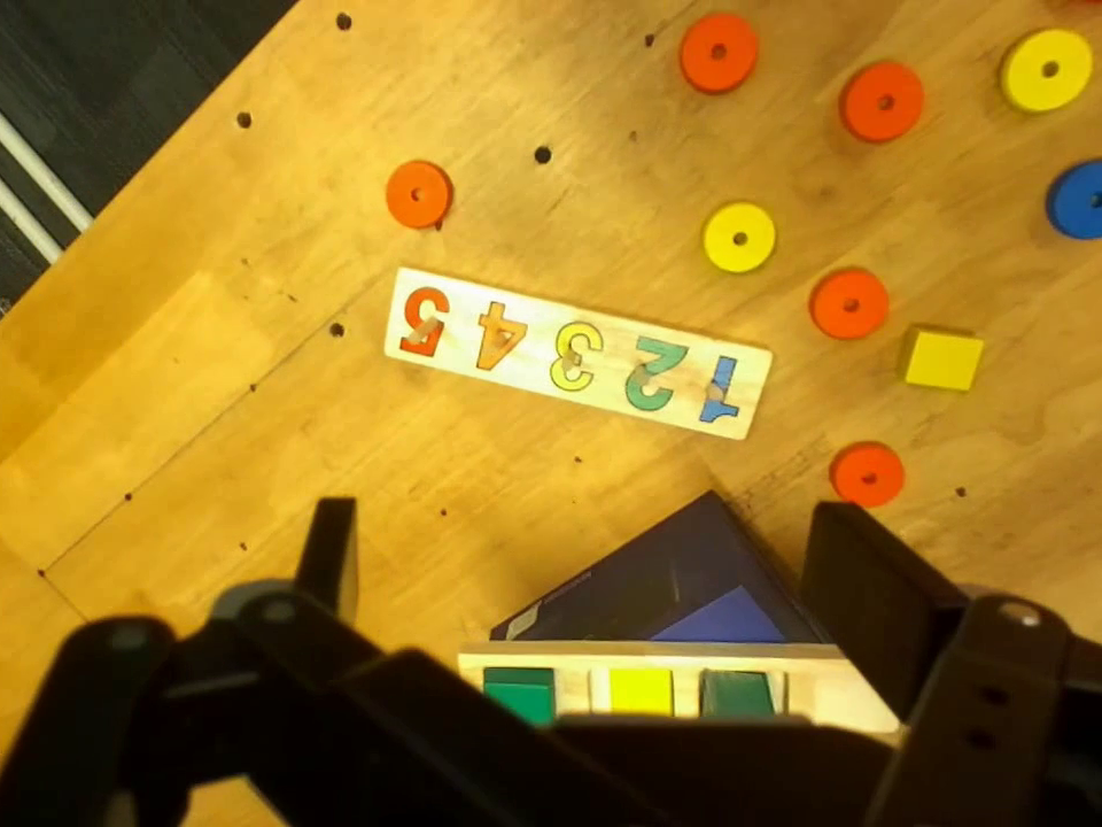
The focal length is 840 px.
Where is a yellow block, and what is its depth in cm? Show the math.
Pixel: (943, 360)
Edge pixels: (907, 355), (977, 365)
Size in the image = √((977 − 907)² + (365 − 355)²) = 71 px
Actual size ≈ 3.5 cm
Depth = focal length × actual size / size in the image = 840 × 3.5 / 71 = 41.4 cm
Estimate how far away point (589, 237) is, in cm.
47.4
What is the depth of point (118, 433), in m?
0.567
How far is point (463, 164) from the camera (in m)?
0.475
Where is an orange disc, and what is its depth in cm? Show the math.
Pixel: (881, 105)
Edge pixels: (865, 68), (899, 136)
Size in the image = √((899 − 865)² + (136 − 68)²) = 76 px
Actual size ≈ 3.8 cm
Depth = focal length × actual size / size in the image = 840 × 3.8 / 76 = 42.0 cm
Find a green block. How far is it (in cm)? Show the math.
Pixel: (732, 690)
Edge pixels: (700, 694), (770, 694)
Size in the image = 770 − 700 = 70 px
Actual size ≈ 3.0 cm
Depth = focal length × actual size / size in the image = 840 × 3.0 / 70 = 36.0 cm
